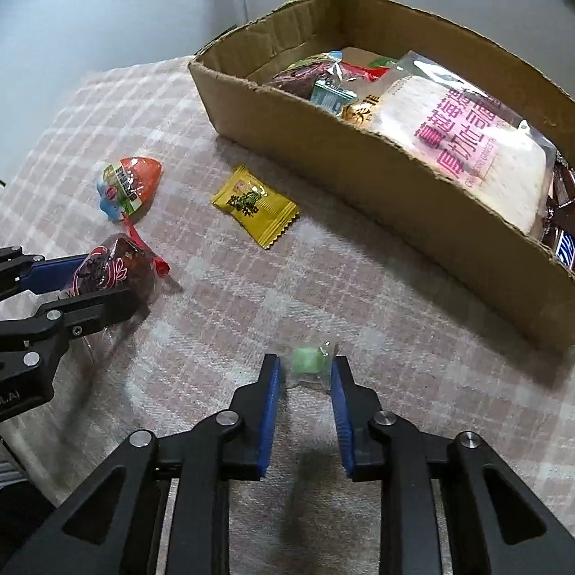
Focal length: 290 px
[request] Seen from the wrist camera, is moving the cardboard box near (508,269) toward the packet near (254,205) a move to the right or to the left?
[reply] left
[request] Which way along the image's horizontal axis does the packet need to go to meet the snack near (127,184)? Reply with left or right.
[reply] left
[request] Is the cardboard box near (508,269) closer to the camera or farther from it than the packet?
[reply] closer
